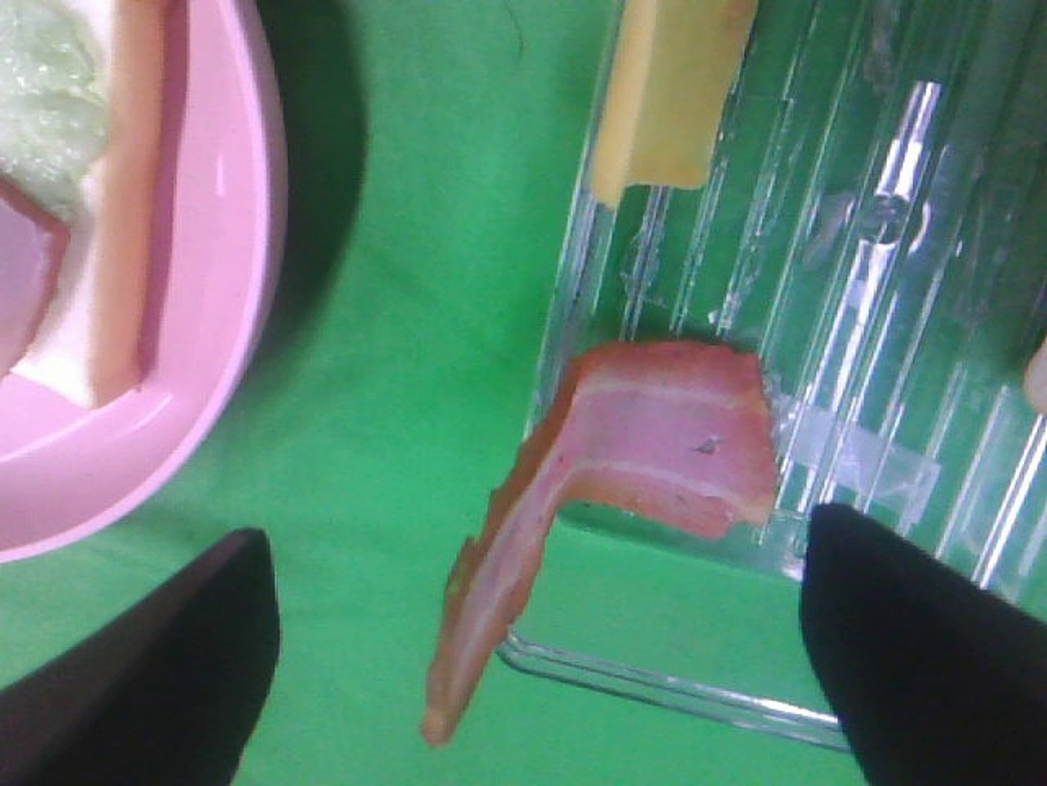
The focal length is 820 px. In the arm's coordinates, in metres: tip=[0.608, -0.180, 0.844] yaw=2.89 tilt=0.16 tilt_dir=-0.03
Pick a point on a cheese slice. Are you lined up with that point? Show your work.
Cheese slice: pixel (674, 40)
Going straight down, the gripper lands at: (536, 519)
Gap right in the picture ≈ 0.017 m
Gap up in the picture ≈ 0.071 m
Picture right, in the arm's axes = (cos(yaw), sin(yaw)) = (cos(2.89), sin(2.89)) = (-0.969, 0.249)
Picture up, in the arm's axes = (-sin(yaw), cos(yaw)) = (-0.249, -0.969)
Move = gap right * picture right + gap up * picture up = 0.017 * (-0.969, 0.249) + 0.071 * (-0.249, -0.969) = (-0.034, -0.065) m
Target = tip + move = (0.608, -0.180) + (-0.034, -0.065) = (0.574, -0.245) m
Distance to move = sqrt((-0.034)^2 + (-0.065)^2) = 0.073 m
Lined up (within 0.02 m)? 0.073 >= 0.02, so no
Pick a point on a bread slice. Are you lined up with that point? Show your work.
Bread slice: pixel (82, 356)
Going straight down, the gripper lands at: (536, 519)
Gap right in the picture ≈ -0.115 m
Gap up in the picture ≈ -0.002 m
Picture right, in the arm's axes = (cos(yaw), sin(yaw)) = (cos(2.89), sin(2.89)) = (-0.969, 0.249)
Picture up, in the arm's axes = (-sin(yaw), cos(yaw)) = (-0.249, -0.969)
Move = gap right * picture right + gap up * picture up = -0.115 * (-0.969, 0.249) + (-0.002) * (-0.249, -0.969) = (0.112, -0.027) m
Target = tip + move = (0.608, -0.180) + (0.112, -0.027) = (0.720, -0.207) m
Distance to move = sqrt(0.112^2 + (-0.027)^2) = 0.115 m
Lined up (within 0.02 m)? 0.115 >= 0.02, so no
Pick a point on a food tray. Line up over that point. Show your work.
Food tray: pixel (859, 244)
Going straight down, the gripper lands at: (536, 519)
Gap right in the picture ≈ 0.064 m
Gap up in the picture ≈ 0.028 m
Picture right, in the arm's axes = (cos(yaw), sin(yaw)) = (cos(2.89), sin(2.89)) = (-0.969, 0.249)
Picture up, in the arm's axes = (-sin(yaw), cos(yaw)) = (-0.249, -0.969)
Move = gap right * picture right + gap up * picture up = 0.064 * (-0.969, 0.249) + 0.028 * (-0.249, -0.969) = (-0.069, -0.011) m
Target = tip + move = (0.608, -0.180) + (-0.069, -0.011) = (0.539, -0.191) m
Distance to move = sqrt((-0.069)^2 + (-0.011)^2) = 0.070 m
Lined up before moving (within 0.02 m)? 0.070 >= 0.02, so no
